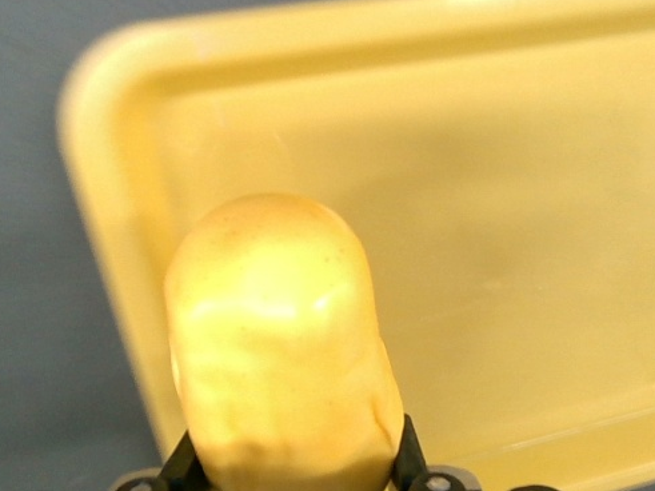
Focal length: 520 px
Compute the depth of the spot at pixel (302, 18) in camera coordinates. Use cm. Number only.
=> 18.3
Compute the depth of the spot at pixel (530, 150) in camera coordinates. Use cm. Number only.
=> 23.6
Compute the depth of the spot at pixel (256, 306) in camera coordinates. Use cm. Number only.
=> 11.0
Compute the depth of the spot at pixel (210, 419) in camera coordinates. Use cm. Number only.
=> 12.1
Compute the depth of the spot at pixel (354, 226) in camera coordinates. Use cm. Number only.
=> 23.1
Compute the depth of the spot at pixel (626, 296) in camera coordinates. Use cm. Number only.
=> 27.5
